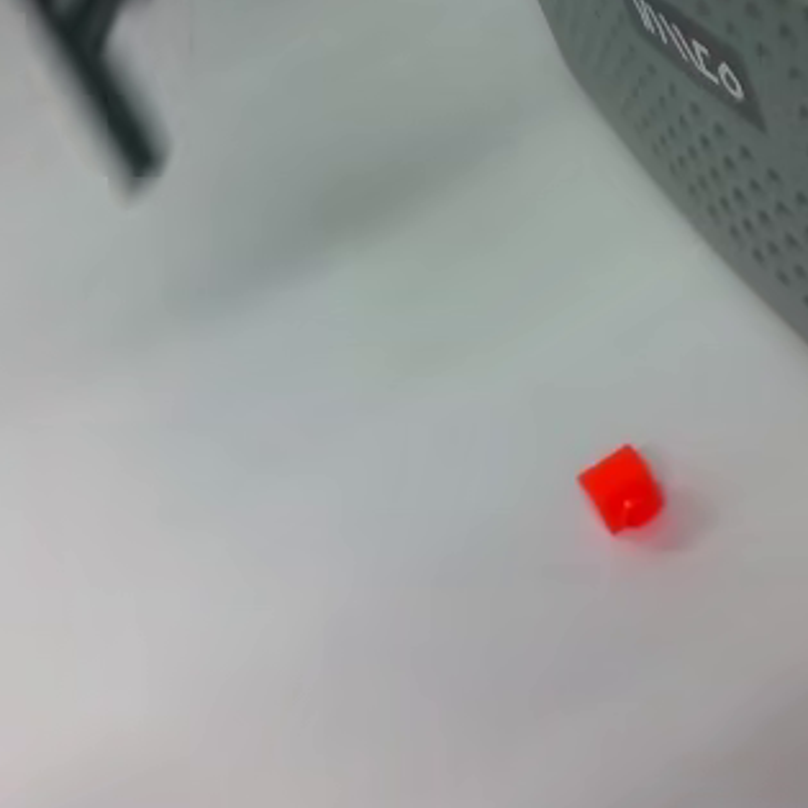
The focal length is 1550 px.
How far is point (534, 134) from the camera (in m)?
0.487
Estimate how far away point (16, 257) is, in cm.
55.4
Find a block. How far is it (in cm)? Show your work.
Pixel: (619, 493)
Opposite edges: (603, 457), (646, 524)
Size in pixels = sqrt((646 - 603)^2 + (524 - 457)^2) = 80 px
Actual size: about 1.8 cm
Distance = focal length * actual size / size in pixels = 1550 * 1.8 / 80 = 34.9 cm
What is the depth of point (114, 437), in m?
0.468
